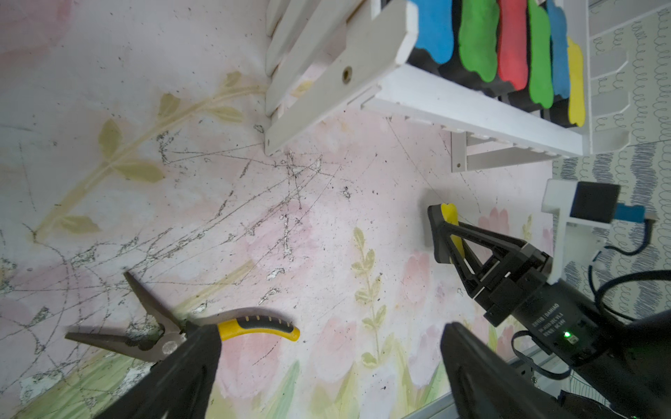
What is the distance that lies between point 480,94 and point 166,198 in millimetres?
240

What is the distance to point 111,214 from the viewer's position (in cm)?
16.9

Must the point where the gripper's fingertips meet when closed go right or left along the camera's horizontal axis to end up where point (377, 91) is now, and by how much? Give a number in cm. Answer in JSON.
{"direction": "right", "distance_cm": 2.0}

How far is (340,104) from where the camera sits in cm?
11.1

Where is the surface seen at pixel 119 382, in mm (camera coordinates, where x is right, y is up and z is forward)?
(-152, -121, 169)

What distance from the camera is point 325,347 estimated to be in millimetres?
250

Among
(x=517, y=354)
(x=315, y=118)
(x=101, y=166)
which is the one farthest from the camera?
(x=517, y=354)

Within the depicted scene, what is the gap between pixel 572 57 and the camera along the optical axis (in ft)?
0.674

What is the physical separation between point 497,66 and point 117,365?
316 millimetres

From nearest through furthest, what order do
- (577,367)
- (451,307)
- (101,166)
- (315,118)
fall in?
(315,118)
(101,166)
(577,367)
(451,307)

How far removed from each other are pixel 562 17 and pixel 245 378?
0.395 metres

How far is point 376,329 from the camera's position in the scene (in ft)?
0.933

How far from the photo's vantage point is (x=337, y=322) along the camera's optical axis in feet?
0.847

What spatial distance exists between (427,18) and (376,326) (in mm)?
281

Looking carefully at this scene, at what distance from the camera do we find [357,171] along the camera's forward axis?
27.6 cm

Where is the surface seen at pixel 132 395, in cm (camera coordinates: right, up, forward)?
(-5.2, -4.7, 6.2)

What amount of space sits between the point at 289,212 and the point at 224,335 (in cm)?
11.1

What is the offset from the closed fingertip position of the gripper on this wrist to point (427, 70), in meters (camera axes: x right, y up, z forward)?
(0.051, 0.117, 0.029)

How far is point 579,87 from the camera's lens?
212 millimetres

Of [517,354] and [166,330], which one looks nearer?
[166,330]

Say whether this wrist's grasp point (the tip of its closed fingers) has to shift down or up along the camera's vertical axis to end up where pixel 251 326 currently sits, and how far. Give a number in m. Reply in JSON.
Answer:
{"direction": "down", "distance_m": 0.047}

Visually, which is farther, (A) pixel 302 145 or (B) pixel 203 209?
(A) pixel 302 145

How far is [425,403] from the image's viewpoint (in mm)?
323

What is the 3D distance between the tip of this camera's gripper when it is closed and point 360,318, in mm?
196

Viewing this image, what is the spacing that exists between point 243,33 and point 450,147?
0.310 m

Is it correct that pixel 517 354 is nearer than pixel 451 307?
No

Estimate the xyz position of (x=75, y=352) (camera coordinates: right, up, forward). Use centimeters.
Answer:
(-17.2, -9.4, 15.9)
